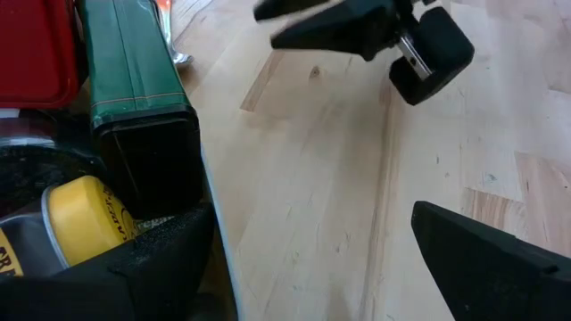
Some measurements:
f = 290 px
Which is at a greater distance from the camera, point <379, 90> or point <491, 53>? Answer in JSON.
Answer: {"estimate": "point <491, 53>"}
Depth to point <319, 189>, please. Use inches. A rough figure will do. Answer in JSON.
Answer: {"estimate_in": 8}
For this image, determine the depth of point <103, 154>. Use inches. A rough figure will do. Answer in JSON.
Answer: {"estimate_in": 3}
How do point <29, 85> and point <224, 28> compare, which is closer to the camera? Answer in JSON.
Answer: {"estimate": "point <29, 85>"}
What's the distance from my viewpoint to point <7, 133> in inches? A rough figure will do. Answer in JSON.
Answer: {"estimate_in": 3}
